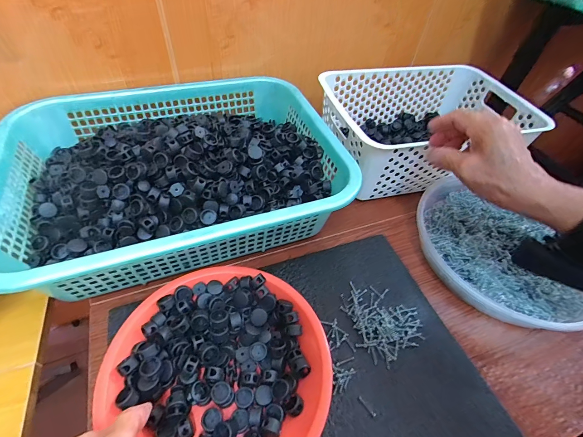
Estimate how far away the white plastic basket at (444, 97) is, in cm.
49.7
